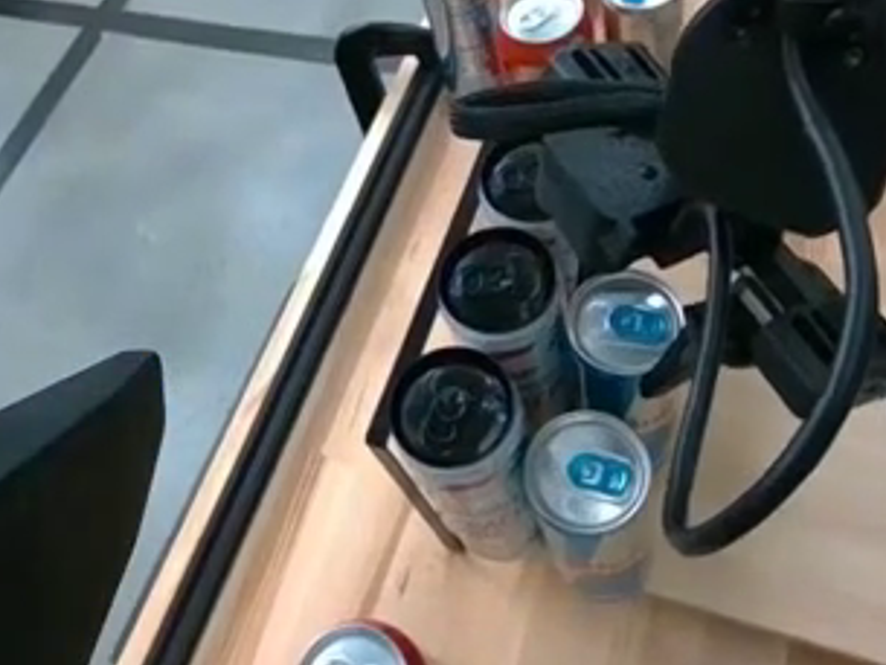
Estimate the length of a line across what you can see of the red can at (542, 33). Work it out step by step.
Real span ≈ 6.0 cm
Endpoints: (498, 33), (591, 33)
Apparent span = 591 - 498 = 93 px
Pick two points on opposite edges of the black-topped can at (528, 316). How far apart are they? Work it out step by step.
Real span ≈ 4.6 cm
Endpoints: (472, 345), (563, 299)
Apparent span = √((563 - 472)² + (345 - 299)²) = 102 px
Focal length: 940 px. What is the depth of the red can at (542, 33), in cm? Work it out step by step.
Distance = focal length · real span / apparent span = 940 · 6.0 / 93 = 60.6 cm
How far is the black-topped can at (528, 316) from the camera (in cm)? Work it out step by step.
Distance = focal length · real span / apparent span = 940 · 4.6 / 102 = 42.4 cm
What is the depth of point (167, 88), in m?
2.098
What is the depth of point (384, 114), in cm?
75.2
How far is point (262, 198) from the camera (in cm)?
185.9
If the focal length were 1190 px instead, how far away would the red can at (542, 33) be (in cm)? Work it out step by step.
Distance = focal length · real span / apparent span = 1190 · 6.0 / 93 = 76.8 cm
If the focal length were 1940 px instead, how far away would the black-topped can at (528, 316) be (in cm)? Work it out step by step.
Distance = focal length · real span / apparent span = 1940 · 4.6 / 102 = 87.5 cm
